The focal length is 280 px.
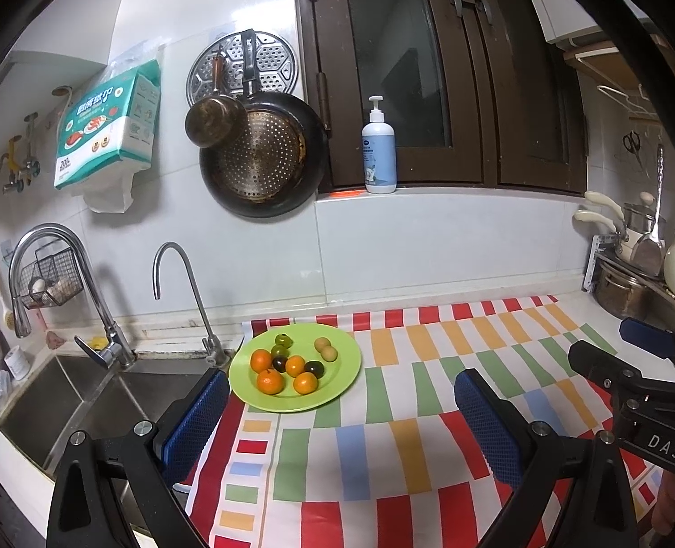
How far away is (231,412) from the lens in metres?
0.351

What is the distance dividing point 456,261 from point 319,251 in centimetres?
28.0

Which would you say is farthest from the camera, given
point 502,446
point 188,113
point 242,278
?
point 242,278

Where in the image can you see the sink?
[77,405]

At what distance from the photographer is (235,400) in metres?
0.375

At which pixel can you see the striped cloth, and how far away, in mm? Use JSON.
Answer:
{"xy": [390, 436], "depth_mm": 296}

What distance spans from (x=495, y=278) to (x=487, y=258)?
0.190 feet

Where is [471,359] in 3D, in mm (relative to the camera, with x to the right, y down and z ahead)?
(227, 141, 407)

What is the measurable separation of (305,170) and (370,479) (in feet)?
1.453

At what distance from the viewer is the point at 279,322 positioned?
0.542 metres

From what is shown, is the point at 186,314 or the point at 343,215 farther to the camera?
the point at 186,314

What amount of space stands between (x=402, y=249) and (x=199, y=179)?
412 millimetres

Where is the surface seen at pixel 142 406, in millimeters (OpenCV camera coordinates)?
(-373, 243, 378)

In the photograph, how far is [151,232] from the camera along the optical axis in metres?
0.480

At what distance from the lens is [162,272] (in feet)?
1.693

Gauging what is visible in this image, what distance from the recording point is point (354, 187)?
540mm

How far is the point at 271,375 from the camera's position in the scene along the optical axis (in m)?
0.375

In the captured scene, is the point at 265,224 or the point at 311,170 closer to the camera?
the point at 311,170

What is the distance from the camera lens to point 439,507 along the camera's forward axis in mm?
192
